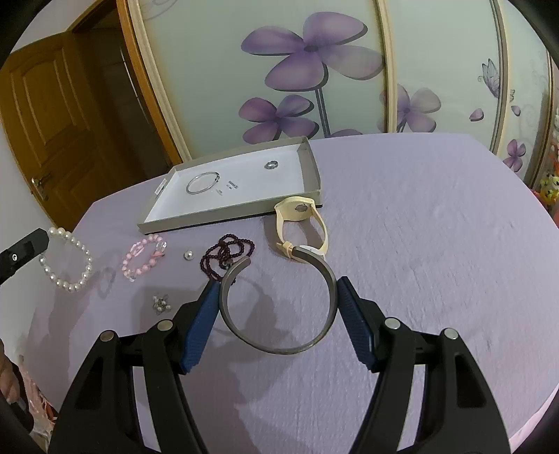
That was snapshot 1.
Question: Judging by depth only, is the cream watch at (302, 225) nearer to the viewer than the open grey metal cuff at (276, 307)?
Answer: no

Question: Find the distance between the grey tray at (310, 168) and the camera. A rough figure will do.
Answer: 34 centimetres

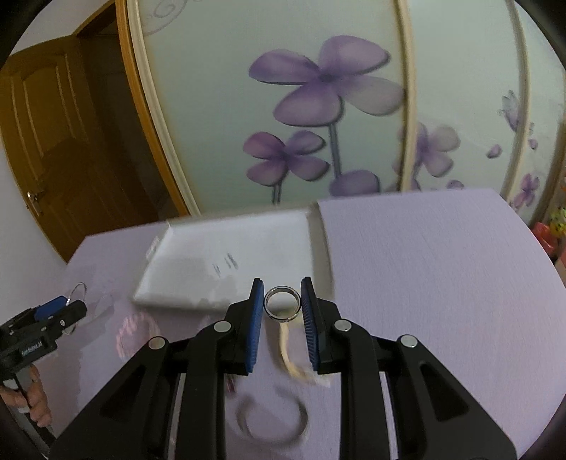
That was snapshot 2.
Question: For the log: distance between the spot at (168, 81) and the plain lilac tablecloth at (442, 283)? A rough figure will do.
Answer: 82 centimetres

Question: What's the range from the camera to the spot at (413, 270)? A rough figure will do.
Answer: 25 centimetres

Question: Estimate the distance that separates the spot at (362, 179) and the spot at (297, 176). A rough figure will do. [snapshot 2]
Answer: 23 centimetres

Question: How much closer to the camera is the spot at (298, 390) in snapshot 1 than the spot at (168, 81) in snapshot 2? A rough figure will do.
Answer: 36 centimetres

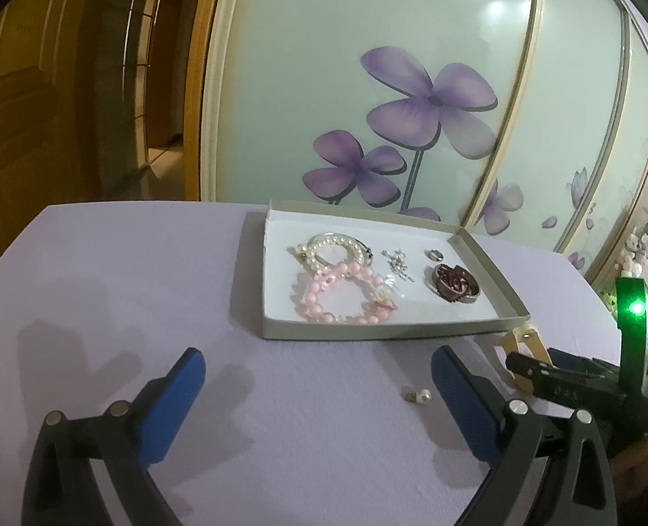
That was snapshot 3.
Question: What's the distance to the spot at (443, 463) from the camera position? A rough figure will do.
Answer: 14 centimetres

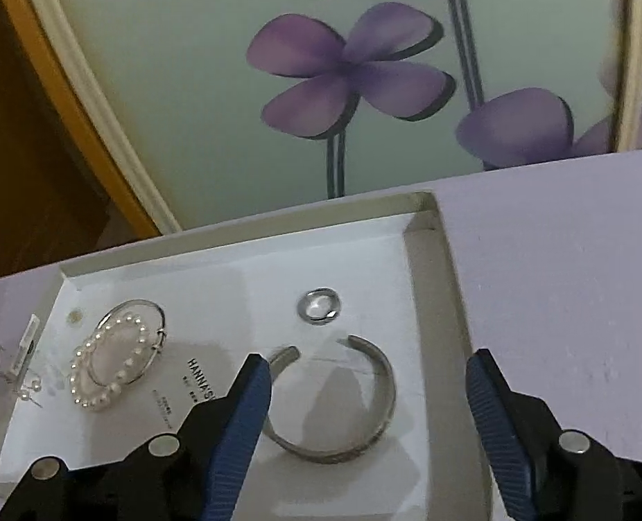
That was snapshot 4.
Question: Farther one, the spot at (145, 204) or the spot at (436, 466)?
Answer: the spot at (145, 204)

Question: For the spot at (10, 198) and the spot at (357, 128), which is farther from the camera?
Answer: the spot at (10, 198)

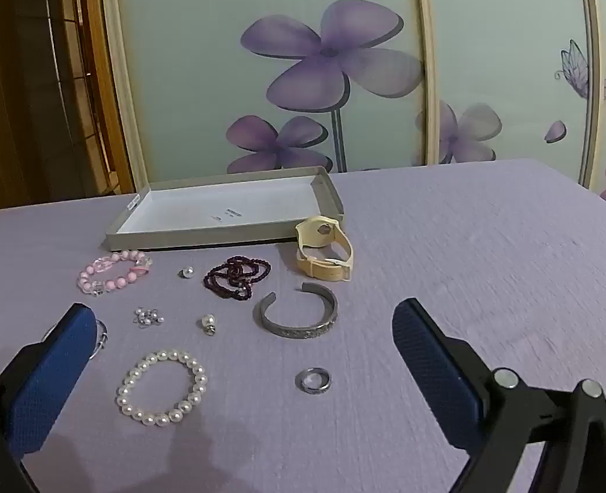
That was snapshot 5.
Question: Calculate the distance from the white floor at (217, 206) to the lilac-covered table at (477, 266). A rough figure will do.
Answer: 36 centimetres

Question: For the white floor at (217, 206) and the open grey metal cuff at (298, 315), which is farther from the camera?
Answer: the white floor

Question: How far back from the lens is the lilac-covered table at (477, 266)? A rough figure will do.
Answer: 35 centimetres

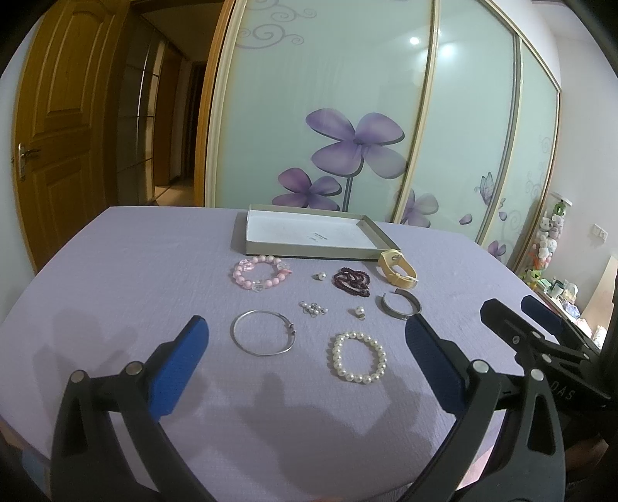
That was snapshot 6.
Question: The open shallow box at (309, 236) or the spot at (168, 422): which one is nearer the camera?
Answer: the spot at (168, 422)

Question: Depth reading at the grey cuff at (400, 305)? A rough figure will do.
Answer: 34 centimetres

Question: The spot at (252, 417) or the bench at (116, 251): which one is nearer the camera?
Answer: the spot at (252, 417)

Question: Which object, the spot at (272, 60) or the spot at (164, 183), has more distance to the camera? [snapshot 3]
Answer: the spot at (164, 183)

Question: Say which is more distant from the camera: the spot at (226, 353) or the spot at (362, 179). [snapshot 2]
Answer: the spot at (362, 179)

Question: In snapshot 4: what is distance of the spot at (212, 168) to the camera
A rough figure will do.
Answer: 68 centimetres

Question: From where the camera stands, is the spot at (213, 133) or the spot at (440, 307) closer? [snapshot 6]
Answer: the spot at (440, 307)

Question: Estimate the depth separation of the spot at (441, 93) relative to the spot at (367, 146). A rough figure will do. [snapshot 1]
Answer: 21 centimetres

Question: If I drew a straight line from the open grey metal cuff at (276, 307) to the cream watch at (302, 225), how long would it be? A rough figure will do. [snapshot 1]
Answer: 11 centimetres

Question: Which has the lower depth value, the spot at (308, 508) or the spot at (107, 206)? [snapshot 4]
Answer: the spot at (308, 508)

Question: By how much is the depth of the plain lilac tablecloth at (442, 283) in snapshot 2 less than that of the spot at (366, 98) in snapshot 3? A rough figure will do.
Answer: 35 centimetres

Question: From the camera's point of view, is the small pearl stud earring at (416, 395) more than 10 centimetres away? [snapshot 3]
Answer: yes

